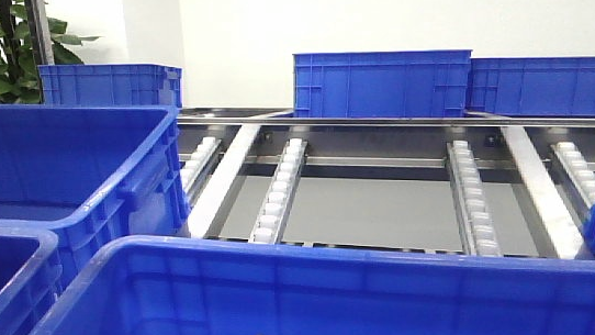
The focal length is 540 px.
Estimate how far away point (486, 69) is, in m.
1.38
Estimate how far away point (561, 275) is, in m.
0.37
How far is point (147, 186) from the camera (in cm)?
60.3
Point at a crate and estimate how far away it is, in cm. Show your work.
Pixel: (403, 82)
Edge pixels: (294, 84), (467, 84)
Size in the image = 467 - 294 = 173 px
Physical size: about 37.8 cm
Distance from the camera = focal length * physical size / size in the image = 540 * 37.8 / 173 = 118.0 cm
